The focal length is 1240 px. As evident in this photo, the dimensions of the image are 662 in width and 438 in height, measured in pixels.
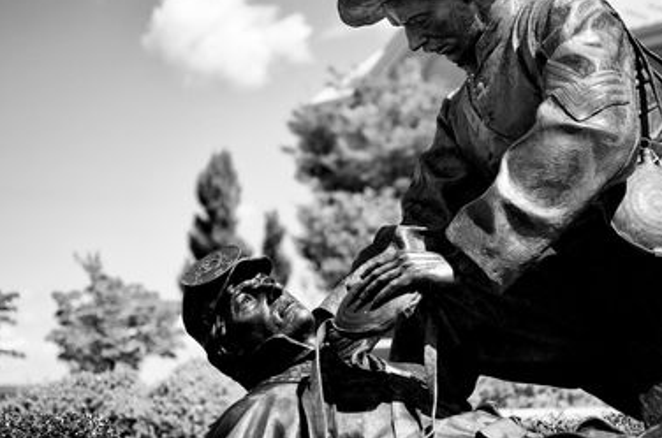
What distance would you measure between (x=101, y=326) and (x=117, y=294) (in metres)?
0.53

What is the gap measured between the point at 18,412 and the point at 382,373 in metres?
6.44

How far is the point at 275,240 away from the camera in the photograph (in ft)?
132

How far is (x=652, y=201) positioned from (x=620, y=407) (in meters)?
0.83

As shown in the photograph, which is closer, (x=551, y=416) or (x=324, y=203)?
(x=551, y=416)

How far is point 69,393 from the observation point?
12.0m

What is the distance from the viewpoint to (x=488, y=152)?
4.32 m

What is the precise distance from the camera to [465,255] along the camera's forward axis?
3.78m

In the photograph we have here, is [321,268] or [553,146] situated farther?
[321,268]

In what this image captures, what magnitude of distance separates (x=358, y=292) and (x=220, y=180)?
38.3 metres

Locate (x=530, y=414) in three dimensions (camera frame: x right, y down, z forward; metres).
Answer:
(1.50, 1.47, 9.24)

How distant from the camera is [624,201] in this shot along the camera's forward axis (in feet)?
12.7

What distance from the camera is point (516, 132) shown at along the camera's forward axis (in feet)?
13.8

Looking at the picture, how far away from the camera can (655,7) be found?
22180 millimetres

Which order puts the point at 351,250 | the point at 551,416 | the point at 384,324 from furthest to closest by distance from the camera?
1. the point at 351,250
2. the point at 551,416
3. the point at 384,324

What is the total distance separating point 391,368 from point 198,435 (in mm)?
7056

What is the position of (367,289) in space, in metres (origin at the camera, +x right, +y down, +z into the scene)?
(0.11, 0.21, 3.72)

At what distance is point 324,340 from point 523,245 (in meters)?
0.71

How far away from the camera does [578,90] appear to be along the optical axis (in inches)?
149

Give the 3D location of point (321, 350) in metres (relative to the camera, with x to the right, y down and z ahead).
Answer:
(-0.03, 0.42, 3.92)

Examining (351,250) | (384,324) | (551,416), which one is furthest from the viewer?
(351,250)

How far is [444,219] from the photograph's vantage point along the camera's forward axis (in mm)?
4447

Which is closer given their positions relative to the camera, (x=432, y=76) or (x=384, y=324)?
(x=384, y=324)
